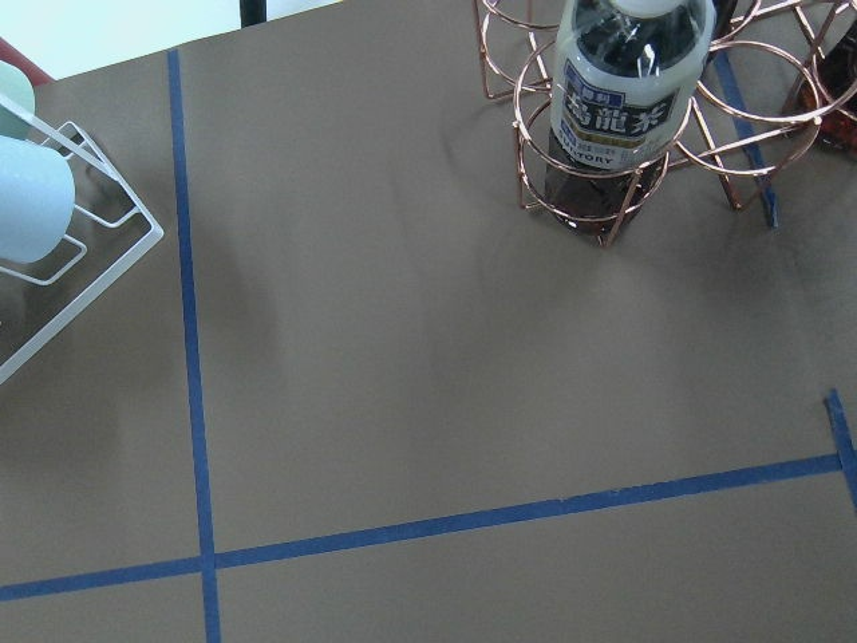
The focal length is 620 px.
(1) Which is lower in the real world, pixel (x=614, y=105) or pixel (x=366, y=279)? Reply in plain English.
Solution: Of pixel (x=614, y=105) and pixel (x=366, y=279), pixel (x=366, y=279) is lower.
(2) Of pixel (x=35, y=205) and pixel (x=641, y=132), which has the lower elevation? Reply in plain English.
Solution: The one that's lower is pixel (x=35, y=205).
